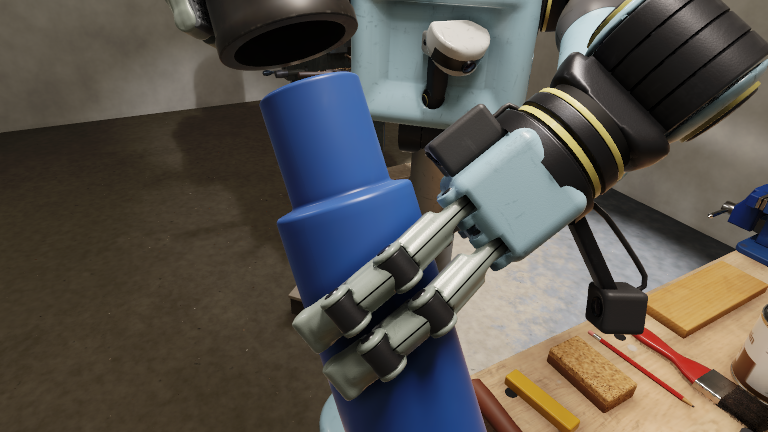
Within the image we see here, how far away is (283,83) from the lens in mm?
4683

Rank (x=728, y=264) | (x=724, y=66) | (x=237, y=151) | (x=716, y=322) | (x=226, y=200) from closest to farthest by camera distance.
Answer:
(x=724, y=66)
(x=716, y=322)
(x=728, y=264)
(x=226, y=200)
(x=237, y=151)

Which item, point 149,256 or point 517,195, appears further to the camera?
point 149,256

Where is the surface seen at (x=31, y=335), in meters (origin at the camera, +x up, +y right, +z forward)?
(-0.482, -1.423, 1.937)

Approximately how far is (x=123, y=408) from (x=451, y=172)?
72.14 inches

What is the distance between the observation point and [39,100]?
377.3cm

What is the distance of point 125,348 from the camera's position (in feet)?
6.213

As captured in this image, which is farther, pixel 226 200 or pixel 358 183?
pixel 226 200

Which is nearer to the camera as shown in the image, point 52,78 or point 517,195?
point 517,195

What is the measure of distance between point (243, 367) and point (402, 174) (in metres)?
1.389

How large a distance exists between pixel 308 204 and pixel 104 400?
6.064 ft

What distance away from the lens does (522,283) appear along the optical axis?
7.634 ft

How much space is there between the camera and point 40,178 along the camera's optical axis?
310.6 cm

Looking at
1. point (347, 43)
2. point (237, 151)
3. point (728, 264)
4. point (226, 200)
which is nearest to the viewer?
point (728, 264)

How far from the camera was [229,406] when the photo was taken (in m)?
1.681

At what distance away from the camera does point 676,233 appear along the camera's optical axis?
277.0 cm

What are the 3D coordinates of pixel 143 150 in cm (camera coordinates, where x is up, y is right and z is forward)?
(48.3, -177.3, 353.7)

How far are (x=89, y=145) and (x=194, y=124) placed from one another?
791 millimetres

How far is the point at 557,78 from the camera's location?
9.87 inches

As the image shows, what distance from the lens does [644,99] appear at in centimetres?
23.6

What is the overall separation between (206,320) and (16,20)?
303.5cm

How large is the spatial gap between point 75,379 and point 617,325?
6.661 feet

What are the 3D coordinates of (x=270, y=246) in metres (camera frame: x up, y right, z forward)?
(-0.161, -0.598, 2.528)
